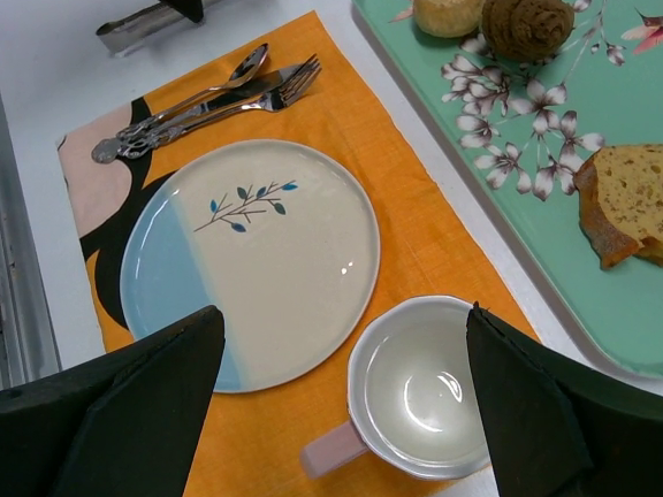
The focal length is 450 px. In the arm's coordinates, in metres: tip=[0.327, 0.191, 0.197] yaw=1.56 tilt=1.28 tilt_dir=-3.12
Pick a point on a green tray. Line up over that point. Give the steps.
Green tray: at (658, 321)
Going straight down, the gripper lands at: (371, 365)
Gap right in the picture ≈ 0.189 m
Gap up in the picture ≈ 0.042 m
Picture right, in the arm's axes = (cos(yaw), sin(yaw)) = (cos(1.56), sin(1.56)) = (0.011, 1.000)
Picture up, in the arm's axes = (-sin(yaw), cos(yaw)) = (-1.000, 0.011)
Move = gap right × picture right + gap up × picture up = 0.189 × (0.011, 1.000) + 0.042 × (-1.000, 0.011) = (-0.040, 0.189) m
Goal = tip + move = (0.327, 0.191) + (-0.040, 0.189) = (0.287, 0.380) m
Distance to move = √((-0.040)² + 0.189²) = 0.193 m
Lined up before moving (within 0.02 m)? 0.193 ≥ 0.02, so no
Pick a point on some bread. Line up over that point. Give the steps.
Bread: at (654, 200)
Going straight down, the gripper lands at: (371, 365)
Gap right in the picture ≈ 0.191 m
Gap up in the picture ≈ 0.120 m
Picture right, in the arm's axes = (cos(yaw), sin(yaw)) = (cos(1.56), sin(1.56)) = (0.011, 1.000)
Picture up, in the arm's axes = (-sin(yaw), cos(yaw)) = (-1.000, 0.011)
Move = gap right × picture right + gap up × picture up = 0.191 × (0.011, 1.000) + 0.120 × (-1.000, 0.011) = (-0.118, 0.192) m
Goal = tip + move = (0.327, 0.191) + (-0.118, 0.192) = (0.209, 0.383) m
Distance to move = √((-0.118)² + 0.192²) = 0.225 m
Lined up before moving (within 0.02 m)? 0.225 ≥ 0.02, so no
